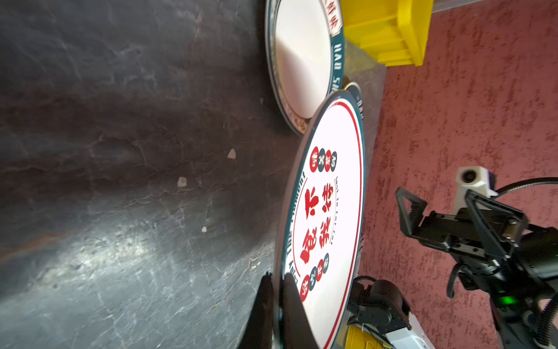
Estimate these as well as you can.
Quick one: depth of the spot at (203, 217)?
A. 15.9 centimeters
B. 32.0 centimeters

A

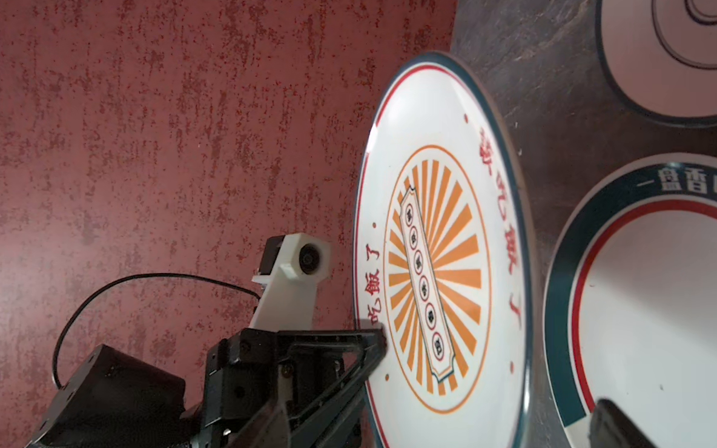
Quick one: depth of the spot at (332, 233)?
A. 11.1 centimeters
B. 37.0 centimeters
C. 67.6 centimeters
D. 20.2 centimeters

C

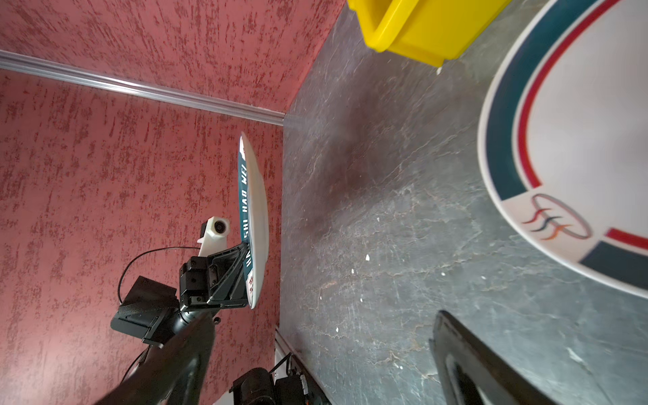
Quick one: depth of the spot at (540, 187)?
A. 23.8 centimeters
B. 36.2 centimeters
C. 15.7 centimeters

C

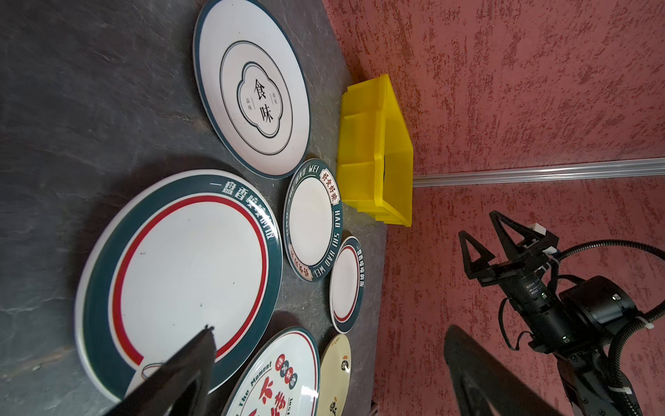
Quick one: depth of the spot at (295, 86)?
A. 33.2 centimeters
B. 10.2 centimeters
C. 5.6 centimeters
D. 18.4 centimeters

A

